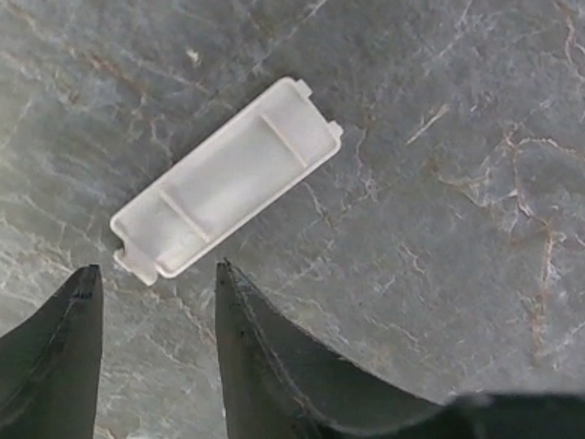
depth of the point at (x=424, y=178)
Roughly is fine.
~0.17 m.
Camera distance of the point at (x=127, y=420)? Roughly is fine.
~0.19 m.
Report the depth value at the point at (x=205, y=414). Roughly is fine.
~0.20 m.
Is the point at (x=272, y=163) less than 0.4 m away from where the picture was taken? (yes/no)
Yes.
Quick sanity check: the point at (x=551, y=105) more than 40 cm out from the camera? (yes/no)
No.
